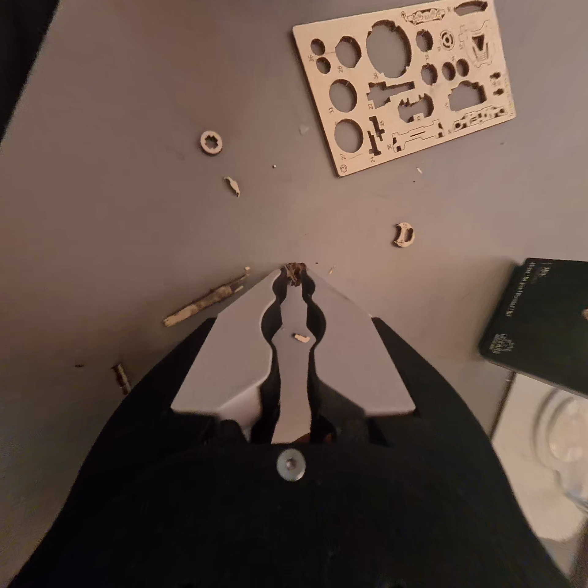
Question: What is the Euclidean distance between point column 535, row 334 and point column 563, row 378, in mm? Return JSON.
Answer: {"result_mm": 33}

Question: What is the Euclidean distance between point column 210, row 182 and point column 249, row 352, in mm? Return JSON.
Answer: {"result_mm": 115}

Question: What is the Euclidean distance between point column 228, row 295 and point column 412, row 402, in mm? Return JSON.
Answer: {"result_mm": 116}

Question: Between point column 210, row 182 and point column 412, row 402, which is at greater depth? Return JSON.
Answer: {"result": "point column 210, row 182"}

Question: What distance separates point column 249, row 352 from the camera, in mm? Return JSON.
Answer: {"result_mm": 79}

